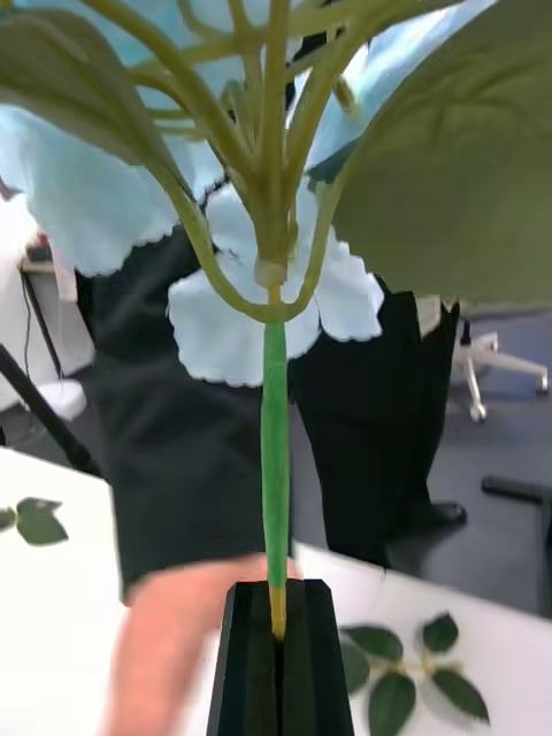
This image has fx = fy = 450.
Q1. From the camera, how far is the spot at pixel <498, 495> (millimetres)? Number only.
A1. 1506

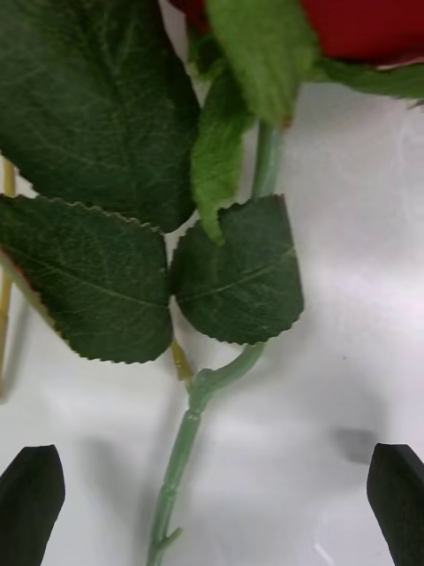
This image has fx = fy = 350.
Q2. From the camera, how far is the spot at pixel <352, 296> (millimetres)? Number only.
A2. 96

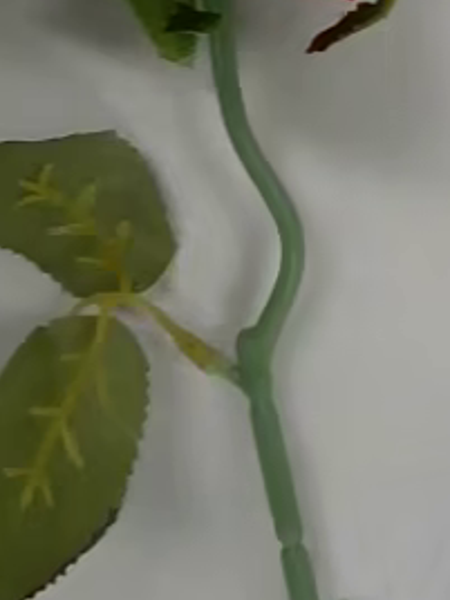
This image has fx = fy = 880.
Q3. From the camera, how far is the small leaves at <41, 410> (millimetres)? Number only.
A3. 151

